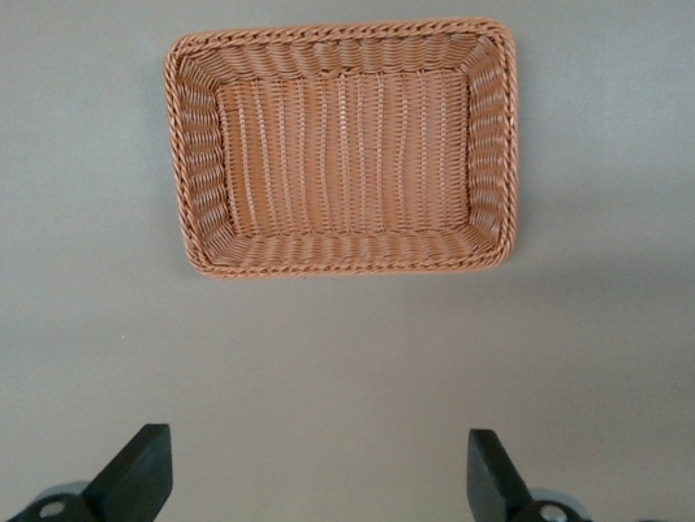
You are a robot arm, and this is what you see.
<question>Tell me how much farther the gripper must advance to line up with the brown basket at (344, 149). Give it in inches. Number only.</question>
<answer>16.0</answer>
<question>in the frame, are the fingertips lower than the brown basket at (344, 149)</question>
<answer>yes</answer>
